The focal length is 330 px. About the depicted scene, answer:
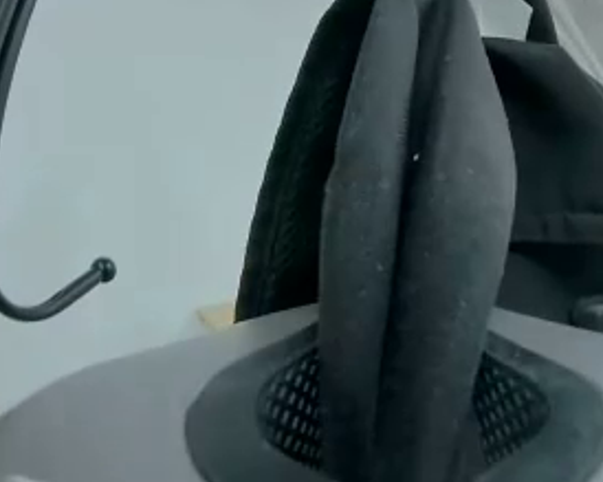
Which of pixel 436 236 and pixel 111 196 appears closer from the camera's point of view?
pixel 436 236

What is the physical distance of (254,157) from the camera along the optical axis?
3.861 feet

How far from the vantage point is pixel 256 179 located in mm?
1192

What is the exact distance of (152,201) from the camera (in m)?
1.03

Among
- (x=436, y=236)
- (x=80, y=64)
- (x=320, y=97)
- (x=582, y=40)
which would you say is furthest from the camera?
(x=582, y=40)

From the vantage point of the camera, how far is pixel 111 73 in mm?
892

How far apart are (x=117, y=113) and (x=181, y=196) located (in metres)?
0.32

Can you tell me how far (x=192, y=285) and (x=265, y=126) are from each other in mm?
595

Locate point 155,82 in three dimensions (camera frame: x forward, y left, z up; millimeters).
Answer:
(964, 484, 466)

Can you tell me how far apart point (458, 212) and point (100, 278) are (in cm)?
28.7

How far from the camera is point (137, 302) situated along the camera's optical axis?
1.04 metres

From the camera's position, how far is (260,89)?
1.15m

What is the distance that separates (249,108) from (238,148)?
150mm

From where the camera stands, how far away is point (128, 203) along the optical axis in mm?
992

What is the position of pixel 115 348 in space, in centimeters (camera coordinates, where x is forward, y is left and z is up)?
(101.6, 55.9, -34.1)

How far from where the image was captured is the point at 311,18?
119.8 centimetres

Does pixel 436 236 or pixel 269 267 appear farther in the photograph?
pixel 269 267

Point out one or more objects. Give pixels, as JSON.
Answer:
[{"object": "bag", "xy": [579, 174]}]
